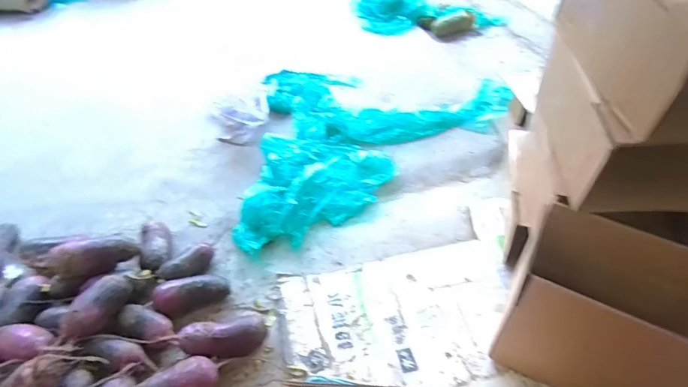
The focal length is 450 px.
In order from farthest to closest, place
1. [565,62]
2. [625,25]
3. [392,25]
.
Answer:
[392,25]
[565,62]
[625,25]

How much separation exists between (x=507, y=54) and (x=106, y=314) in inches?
54.75

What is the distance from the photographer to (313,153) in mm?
1087

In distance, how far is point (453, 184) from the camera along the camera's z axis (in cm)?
108.6

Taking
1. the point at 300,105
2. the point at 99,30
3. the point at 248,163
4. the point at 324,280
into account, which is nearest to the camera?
the point at 324,280

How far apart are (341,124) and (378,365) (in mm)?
639

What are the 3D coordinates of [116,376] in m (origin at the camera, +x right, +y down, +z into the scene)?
(-0.357, 0.287, 0.710)

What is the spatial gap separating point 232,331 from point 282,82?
0.777 metres

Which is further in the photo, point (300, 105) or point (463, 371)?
point (300, 105)

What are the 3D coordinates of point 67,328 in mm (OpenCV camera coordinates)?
(-443, 216, 725)

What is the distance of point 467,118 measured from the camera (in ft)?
4.087

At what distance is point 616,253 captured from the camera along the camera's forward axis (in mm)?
762

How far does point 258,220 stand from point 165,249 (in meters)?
0.188

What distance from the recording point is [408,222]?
99.3 cm

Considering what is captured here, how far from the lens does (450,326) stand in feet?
2.685

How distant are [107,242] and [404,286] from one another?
567mm

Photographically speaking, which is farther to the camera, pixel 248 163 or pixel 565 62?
pixel 248 163

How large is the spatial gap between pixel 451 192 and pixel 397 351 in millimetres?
421

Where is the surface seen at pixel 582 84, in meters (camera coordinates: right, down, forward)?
(0.326, -0.150, 0.619)

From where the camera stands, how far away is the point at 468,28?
1.687 metres

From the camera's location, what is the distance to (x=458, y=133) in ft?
3.928

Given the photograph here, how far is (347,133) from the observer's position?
117.7 centimetres

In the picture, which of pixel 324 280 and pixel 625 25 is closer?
pixel 625 25
